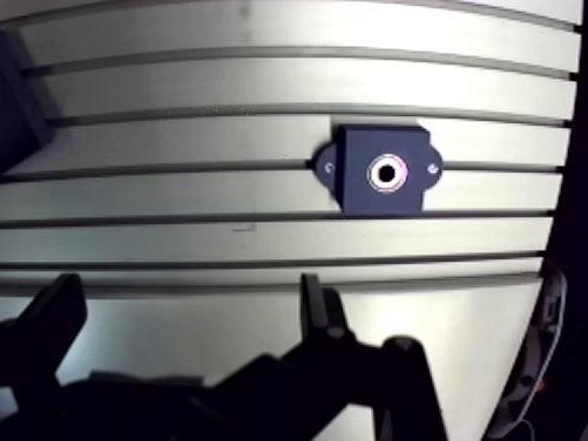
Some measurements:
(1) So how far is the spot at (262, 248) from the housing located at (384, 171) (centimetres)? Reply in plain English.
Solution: The direct distance between the spot at (262, 248) and the housing located at (384, 171) works out to 13.5 centimetres.
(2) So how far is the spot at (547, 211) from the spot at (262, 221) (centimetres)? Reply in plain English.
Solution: The direct distance between the spot at (547, 211) and the spot at (262, 221) works out to 31.5 centimetres.
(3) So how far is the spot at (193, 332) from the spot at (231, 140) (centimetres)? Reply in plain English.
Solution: The direct distance between the spot at (193, 332) and the spot at (231, 140) works out to 20.5 centimetres.
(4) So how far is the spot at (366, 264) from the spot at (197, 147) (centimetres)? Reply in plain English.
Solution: The direct distance between the spot at (366, 264) and the spot at (197, 147) works out to 20.0 centimetres.
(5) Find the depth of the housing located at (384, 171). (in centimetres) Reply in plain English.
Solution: The housing located at (384, 171) sits 38.4 centimetres from the camera.
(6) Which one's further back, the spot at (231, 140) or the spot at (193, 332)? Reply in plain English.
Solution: Looking at the spot at (231, 140) and the spot at (193, 332), the one further back is the spot at (193, 332).
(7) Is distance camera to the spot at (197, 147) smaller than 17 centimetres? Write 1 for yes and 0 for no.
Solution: 0
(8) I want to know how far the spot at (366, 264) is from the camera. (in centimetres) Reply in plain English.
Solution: The camera is separated from the spot at (366, 264) by 44.6 centimetres.
